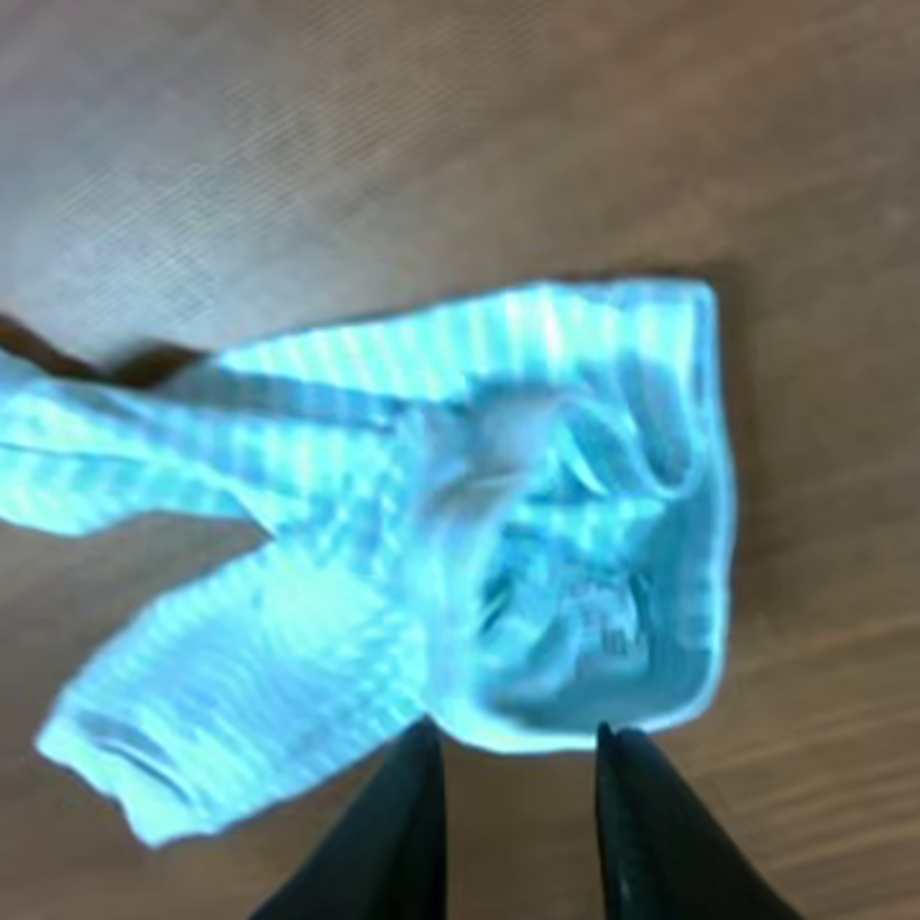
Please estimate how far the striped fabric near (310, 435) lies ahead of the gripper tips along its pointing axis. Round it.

The forward distance from the fingertips along the gripper's pointing direction to the striped fabric near (310, 435) is 14 centimeters.

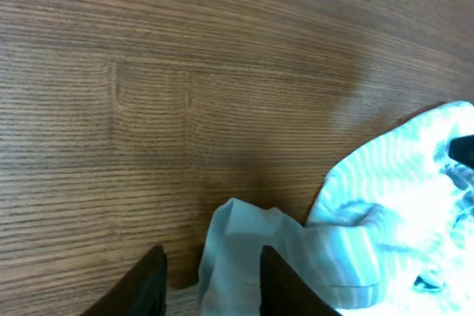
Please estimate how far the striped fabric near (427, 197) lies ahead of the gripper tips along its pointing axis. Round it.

The forward distance from the fingertips along the gripper's pointing direction to the striped fabric near (427, 197) is 12 centimeters.

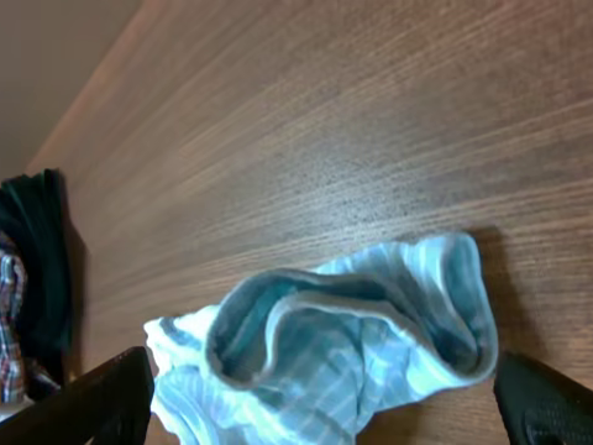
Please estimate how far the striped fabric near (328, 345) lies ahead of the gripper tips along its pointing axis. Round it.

The forward distance from the fingertips along the gripper's pointing direction to the striped fabric near (328, 345) is 6 centimeters.

